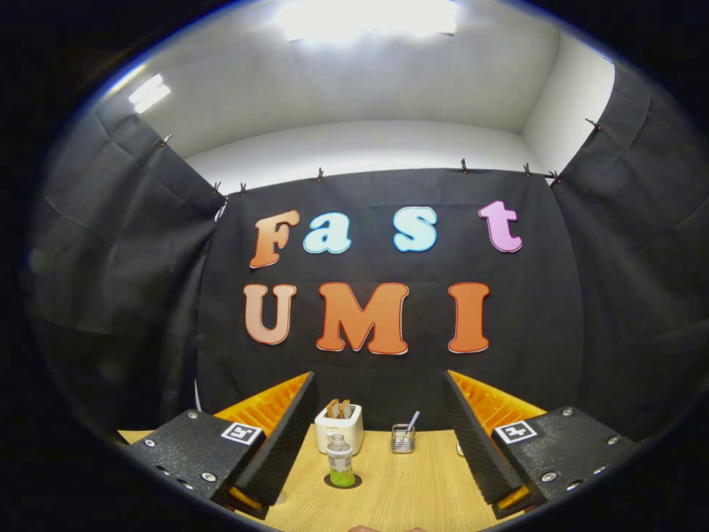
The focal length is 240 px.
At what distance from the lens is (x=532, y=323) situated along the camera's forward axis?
678mm

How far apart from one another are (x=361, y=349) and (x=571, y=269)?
925 mm

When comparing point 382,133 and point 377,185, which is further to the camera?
point 382,133

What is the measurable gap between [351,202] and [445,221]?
1.468ft

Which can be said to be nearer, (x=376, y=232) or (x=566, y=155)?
(x=376, y=232)

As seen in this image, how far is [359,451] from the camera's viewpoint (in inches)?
19.60

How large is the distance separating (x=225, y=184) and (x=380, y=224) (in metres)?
1.988

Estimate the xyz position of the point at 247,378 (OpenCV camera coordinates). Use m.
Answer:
(-0.500, 0.564, 0.900)

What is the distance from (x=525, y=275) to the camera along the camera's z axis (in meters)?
0.754

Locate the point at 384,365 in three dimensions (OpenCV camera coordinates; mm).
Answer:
(96, 393, 768)

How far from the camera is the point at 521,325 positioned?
68.9 cm

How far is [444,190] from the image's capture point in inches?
40.24

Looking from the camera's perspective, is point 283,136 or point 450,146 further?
point 283,136

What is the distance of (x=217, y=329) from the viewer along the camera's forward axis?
1027 millimetres

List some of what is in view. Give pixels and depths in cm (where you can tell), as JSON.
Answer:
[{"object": "dark round coaster", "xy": [357, 482]}, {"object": "wooden table", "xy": [413, 488]}, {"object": "small wire holder", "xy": [403, 439]}, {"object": "white toaster", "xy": [339, 428], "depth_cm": 51.3}]

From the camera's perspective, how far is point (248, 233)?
4.041 ft

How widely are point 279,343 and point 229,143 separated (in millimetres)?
2974

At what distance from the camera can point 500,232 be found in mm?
854
